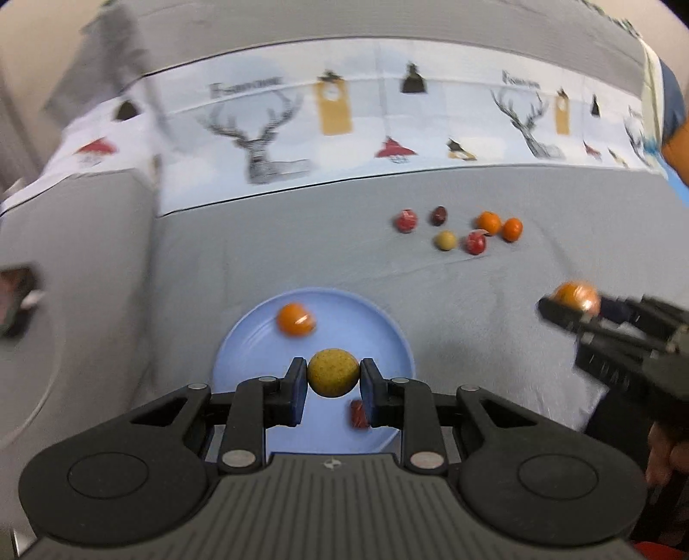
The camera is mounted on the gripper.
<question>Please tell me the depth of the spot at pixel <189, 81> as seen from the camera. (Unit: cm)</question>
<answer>Approximately 44.3 centimetres.</answer>
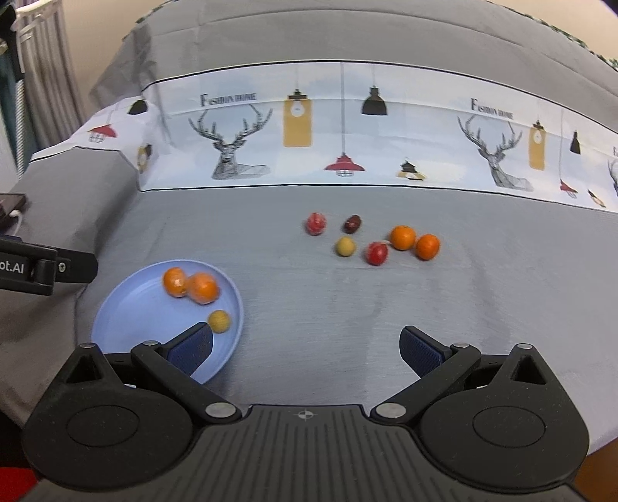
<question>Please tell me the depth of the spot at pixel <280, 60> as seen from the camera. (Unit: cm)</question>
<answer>Approximately 51.5 centimetres.</answer>
